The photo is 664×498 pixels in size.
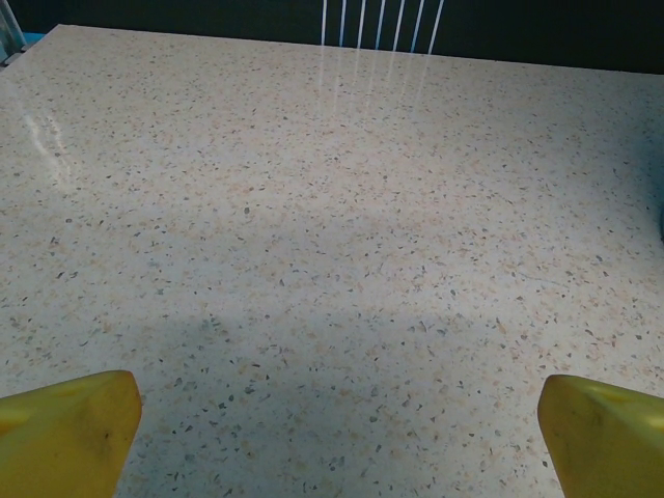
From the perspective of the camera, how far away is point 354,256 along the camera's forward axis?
8.77 inches

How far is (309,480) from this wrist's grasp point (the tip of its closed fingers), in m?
0.08

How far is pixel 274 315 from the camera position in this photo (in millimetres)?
195

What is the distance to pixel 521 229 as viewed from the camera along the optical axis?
0.813 ft

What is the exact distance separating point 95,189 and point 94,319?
0.311ft

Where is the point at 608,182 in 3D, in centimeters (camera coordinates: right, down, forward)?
(19.9, -4.8, 28.8)

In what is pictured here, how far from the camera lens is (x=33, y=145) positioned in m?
0.27

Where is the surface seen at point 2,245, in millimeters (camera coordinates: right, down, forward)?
(-173, -2, 210)

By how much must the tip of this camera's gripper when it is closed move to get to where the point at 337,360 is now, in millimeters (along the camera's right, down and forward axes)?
(1, 16, 89)

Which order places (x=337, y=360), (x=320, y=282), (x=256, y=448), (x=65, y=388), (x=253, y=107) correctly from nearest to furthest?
(x=65, y=388)
(x=256, y=448)
(x=337, y=360)
(x=320, y=282)
(x=253, y=107)

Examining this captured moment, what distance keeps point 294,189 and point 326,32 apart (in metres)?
0.23

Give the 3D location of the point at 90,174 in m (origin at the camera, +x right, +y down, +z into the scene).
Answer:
(-0.151, -0.046, 0.251)

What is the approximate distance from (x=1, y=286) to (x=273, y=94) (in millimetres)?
230

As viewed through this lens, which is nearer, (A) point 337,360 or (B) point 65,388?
(B) point 65,388

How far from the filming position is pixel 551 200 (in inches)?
10.57

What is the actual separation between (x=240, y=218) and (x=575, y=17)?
38.8 cm

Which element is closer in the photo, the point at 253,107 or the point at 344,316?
the point at 344,316

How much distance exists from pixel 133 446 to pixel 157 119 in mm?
229

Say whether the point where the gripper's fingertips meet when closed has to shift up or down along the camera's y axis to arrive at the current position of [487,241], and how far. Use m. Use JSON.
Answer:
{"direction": "up", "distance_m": 0.038}

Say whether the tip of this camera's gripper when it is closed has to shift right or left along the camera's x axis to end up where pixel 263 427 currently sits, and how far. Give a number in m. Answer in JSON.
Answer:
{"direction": "left", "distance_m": 0.029}

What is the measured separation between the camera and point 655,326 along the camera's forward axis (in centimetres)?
20.8

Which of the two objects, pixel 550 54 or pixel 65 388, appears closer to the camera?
pixel 65 388

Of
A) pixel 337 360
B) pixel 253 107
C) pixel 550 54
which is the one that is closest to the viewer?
pixel 337 360

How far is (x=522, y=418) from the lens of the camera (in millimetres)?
171

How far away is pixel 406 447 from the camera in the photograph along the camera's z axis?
0.16 meters

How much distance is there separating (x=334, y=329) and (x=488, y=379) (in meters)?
0.07

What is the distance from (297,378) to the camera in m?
0.17
